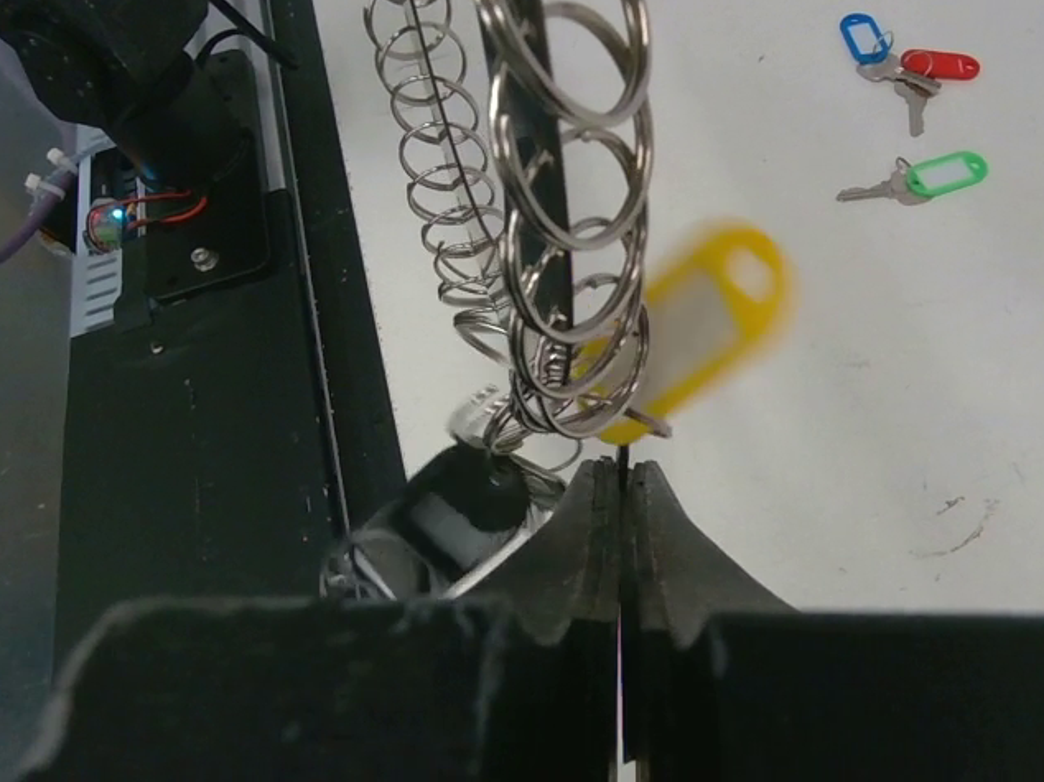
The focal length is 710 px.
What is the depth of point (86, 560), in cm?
32.9
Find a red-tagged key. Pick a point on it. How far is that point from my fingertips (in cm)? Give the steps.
Where the fingertips would meet: at (621, 478), depth ≈ 14.9 cm
Red-tagged key: at (934, 65), depth ≈ 43.5 cm
Ahead = object depth - fingertip depth = 43.5 - 14.9 = 28.6 cm
Right of the fingertips ≈ 19.0 cm
Down from the fingertips ≈ -22.0 cm
Total distance = √(ahead² + right² + down²) = √(28.6² + 19.0² + (-22.0)²) = 40.8 cm
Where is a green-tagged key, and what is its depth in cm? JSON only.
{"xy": [954, 172], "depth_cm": 40.0}
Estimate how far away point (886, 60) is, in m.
0.445
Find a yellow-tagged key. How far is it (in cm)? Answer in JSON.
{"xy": [741, 305], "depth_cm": 37.1}
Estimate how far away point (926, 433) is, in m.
0.333
